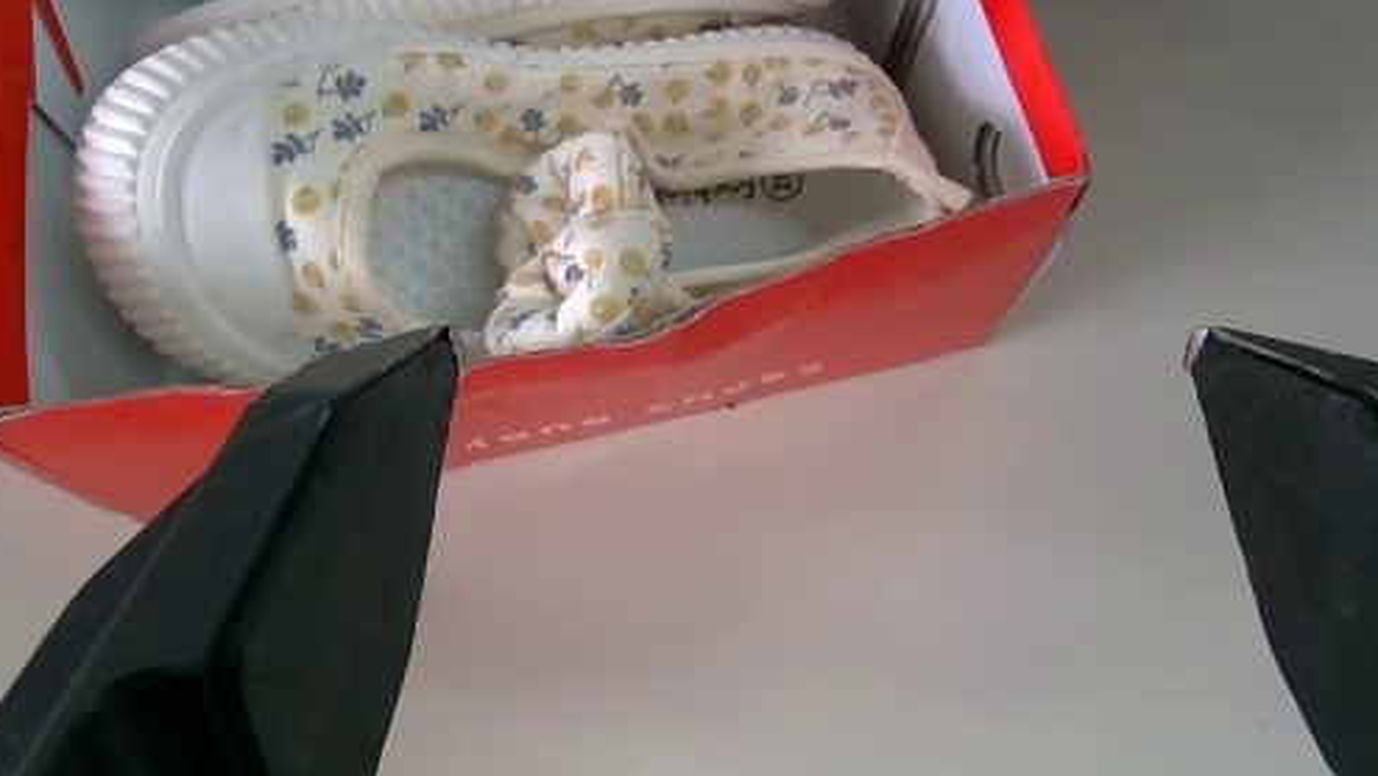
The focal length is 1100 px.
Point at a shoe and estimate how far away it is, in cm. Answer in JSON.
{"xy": [288, 196], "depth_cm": 19.9}
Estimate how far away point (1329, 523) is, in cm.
8.0
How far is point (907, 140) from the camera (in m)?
0.217
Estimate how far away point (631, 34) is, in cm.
23.7
